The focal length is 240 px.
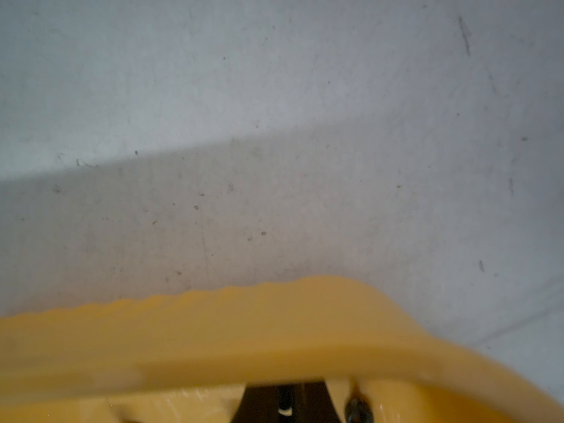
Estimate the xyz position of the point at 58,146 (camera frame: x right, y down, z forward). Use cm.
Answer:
(-9.7, -2.6, 10.6)

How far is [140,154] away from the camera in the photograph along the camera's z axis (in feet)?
0.34

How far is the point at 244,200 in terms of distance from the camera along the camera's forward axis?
0.329 feet

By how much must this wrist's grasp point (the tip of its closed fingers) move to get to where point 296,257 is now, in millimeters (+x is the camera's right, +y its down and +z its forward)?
(3, -32, 6)

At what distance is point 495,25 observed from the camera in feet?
0.28

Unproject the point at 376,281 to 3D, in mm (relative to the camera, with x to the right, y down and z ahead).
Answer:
(40, 27, 98)

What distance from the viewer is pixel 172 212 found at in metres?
0.10

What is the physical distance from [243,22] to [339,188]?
7.2cm

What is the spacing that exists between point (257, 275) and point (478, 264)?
91mm

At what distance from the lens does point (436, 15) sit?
0.09 metres

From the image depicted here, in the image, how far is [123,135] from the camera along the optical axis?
0.336 ft

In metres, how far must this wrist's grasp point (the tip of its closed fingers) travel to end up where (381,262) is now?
0.05

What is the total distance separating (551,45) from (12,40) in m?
0.22

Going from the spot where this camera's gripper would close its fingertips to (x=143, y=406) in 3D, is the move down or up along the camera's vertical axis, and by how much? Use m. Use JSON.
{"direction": "down", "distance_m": 0.032}

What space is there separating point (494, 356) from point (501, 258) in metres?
0.04

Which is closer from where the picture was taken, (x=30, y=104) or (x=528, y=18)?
(x=528, y=18)

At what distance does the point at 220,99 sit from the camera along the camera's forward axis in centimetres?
9.8

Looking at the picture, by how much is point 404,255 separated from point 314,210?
0.04m

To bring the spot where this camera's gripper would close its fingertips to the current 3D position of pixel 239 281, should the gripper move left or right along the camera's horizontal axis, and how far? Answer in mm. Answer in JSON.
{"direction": "left", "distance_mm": 22}

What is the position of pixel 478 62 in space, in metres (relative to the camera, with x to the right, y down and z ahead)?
(0.075, -0.053, 0.088)

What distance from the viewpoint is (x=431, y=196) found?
0.306 feet

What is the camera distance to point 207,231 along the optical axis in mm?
103

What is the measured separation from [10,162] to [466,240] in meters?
0.20
